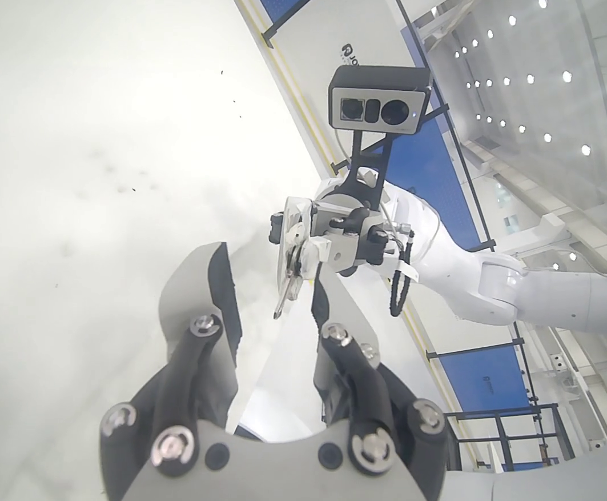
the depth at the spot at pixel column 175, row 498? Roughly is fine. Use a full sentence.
The distance from the camera to the spot at pixel column 175, row 498 is 5 cm.
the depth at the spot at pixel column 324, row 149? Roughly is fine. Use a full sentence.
The distance from the camera to the spot at pixel column 324, row 149 is 303 cm.
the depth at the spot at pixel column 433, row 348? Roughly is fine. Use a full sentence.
The distance from the camera to the spot at pixel column 433, row 348 is 406 cm.
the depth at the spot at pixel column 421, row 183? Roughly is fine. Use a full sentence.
The distance from the camera to the spot at pixel column 421, row 183 is 291 cm.
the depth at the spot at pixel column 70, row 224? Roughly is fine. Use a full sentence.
The distance from the camera to the spot at pixel column 70, row 224 is 16 cm.
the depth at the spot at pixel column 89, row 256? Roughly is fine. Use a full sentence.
The distance from the camera to the spot at pixel column 89, row 256 is 17 cm.
